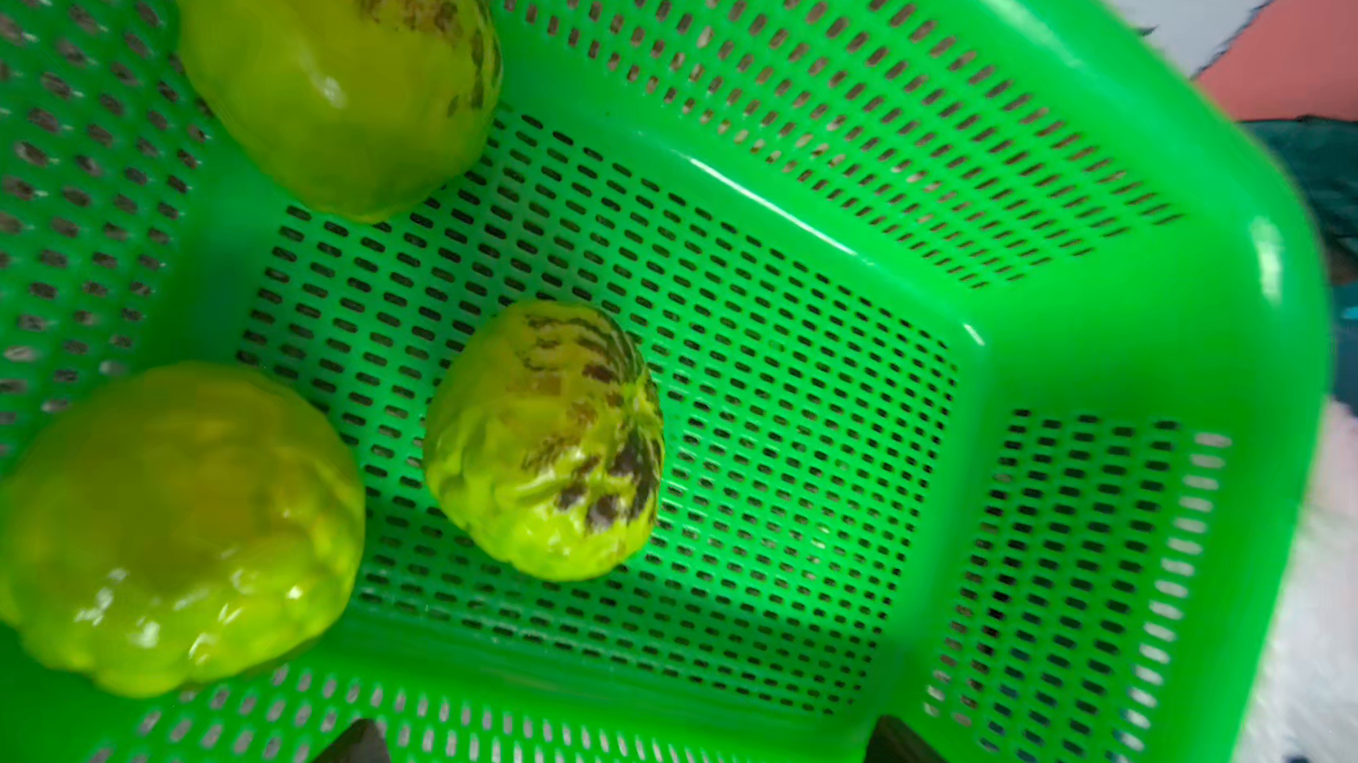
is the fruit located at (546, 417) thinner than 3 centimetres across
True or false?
False
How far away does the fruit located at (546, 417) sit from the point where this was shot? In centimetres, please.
The depth is 13.0 centimetres.
